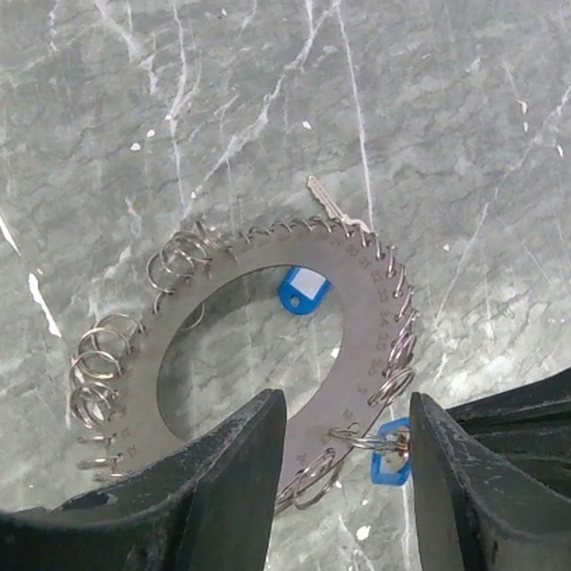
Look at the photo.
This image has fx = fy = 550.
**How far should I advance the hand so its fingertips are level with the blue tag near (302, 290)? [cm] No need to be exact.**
13 centimeters

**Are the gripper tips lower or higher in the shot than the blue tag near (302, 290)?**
lower

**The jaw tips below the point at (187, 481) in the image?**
no

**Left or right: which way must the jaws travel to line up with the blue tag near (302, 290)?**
left

